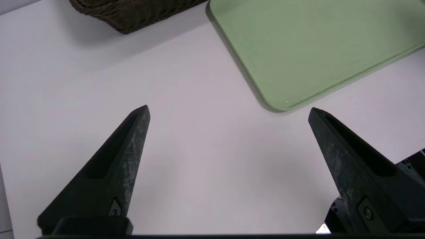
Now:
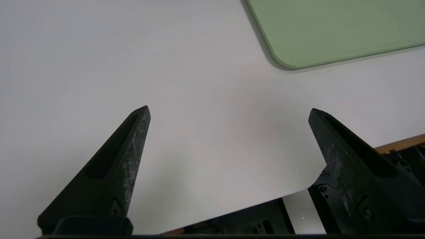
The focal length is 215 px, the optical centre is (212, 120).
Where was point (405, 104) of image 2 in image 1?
[397, 122]
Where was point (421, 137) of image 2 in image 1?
[415, 153]
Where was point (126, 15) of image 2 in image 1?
[115, 86]
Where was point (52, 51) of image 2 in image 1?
[58, 142]
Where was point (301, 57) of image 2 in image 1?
[291, 95]
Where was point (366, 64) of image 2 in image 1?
[355, 86]
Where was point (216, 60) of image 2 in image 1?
[212, 117]
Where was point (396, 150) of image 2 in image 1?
hidden
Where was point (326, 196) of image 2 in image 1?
[336, 210]
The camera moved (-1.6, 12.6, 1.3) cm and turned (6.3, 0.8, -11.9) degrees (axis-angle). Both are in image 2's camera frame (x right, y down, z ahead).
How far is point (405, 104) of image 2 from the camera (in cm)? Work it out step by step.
Same point in image 1: (397, 122)
Lens distortion: small
With the camera's turn undone = (397, 122) rotated by (-6.3, -0.8, 11.9) degrees = (388, 184)
Parallax in y = 184 − 104 = 80 px
Pixels from centre = 184 − 120 = 64 px
Depth = (focal length × move down − pixels from centre × move ahead) / parallax = (215 × 12.6 − 64 × 1.3) / 80 = (2709 − 83.2) / 80 = 2625.8 / 80 = 32.8 cm
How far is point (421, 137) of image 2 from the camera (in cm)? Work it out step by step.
Same point in image 1: (415, 153)
Lens distortion: small
With the camera's turn undone = (415, 153) rotated by (-6.3, -0.8, 11.9) degrees = (402, 219)
Parallax in y = 219 − 137 = 82 px
Pixels from centre = 219 − 120 = 99 px
Depth = (focal length × move down − pixels from centre × move ahead) / parallax = (215 × 12.6 − 99 × 1.3) / 82 = (2709 − 128.7) / 82 = 2580.3 / 82 = 31.5 cm
